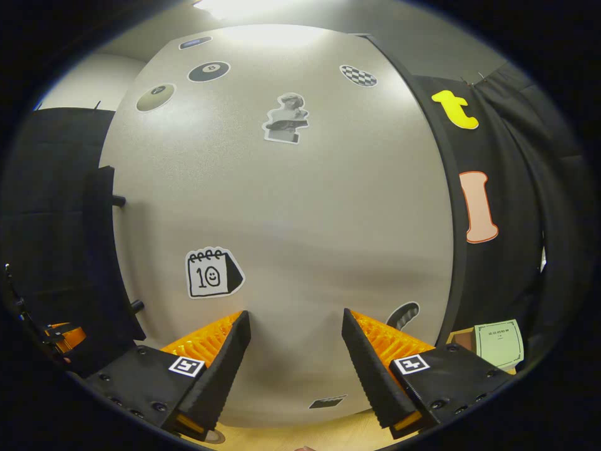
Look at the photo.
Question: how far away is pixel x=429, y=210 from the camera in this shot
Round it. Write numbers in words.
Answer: eighteen centimetres

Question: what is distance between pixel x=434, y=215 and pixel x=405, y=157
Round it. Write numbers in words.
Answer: eight centimetres

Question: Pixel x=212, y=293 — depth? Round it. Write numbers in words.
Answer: fourteen centimetres

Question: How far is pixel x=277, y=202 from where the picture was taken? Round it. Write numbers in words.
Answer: sixteen centimetres

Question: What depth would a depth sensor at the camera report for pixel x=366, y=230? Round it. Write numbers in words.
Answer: seventeen centimetres

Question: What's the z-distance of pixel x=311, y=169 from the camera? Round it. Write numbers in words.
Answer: sixteen centimetres

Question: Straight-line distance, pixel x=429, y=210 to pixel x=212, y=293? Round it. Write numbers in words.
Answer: twenty-three centimetres

